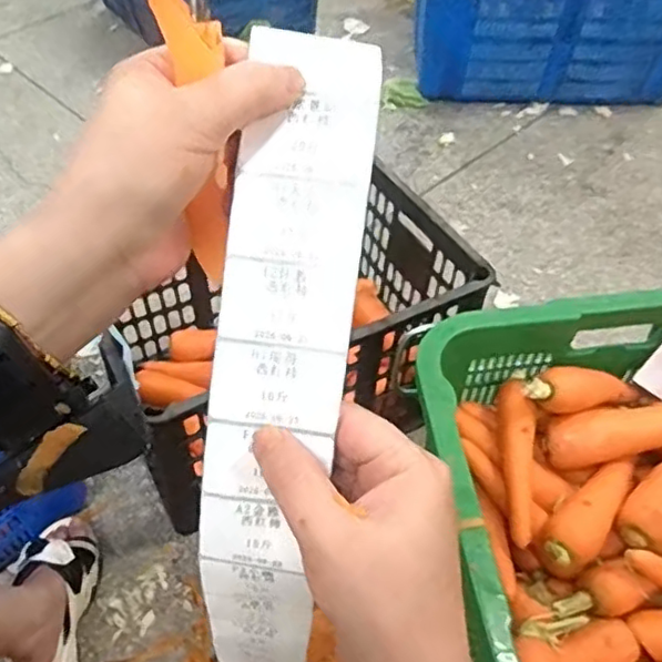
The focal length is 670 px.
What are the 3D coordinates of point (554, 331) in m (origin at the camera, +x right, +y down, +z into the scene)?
(0.240, 0.002, 0.749)

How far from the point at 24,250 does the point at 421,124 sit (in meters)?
1.533

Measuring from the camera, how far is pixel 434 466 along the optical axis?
0.251m

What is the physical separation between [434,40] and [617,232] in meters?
0.631

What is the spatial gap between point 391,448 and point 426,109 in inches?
62.52

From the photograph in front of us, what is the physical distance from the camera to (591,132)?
1627mm

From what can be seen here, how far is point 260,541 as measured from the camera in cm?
27.4

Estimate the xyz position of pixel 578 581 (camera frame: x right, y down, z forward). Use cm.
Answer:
(25.0, 25.7, 69.6)

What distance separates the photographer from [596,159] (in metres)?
1.560

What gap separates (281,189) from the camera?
26.1cm

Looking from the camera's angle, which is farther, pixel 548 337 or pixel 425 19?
pixel 425 19

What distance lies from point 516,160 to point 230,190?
1.410m

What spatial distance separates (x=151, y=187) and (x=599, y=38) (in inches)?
62.72

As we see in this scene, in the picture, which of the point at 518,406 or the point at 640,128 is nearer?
the point at 518,406

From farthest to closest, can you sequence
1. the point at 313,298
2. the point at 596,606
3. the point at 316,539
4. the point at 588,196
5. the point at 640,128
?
the point at 640,128, the point at 588,196, the point at 596,606, the point at 313,298, the point at 316,539

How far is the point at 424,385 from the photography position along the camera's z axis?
2.183ft

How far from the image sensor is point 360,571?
0.727ft

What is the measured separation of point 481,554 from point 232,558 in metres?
0.335

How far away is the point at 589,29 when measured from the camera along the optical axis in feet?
5.082

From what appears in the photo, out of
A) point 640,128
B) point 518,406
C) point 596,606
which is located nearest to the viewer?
point 596,606

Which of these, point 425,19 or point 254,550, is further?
point 425,19

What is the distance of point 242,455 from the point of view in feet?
0.867

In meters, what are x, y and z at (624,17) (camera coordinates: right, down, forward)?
(0.617, -0.662, 1.518)
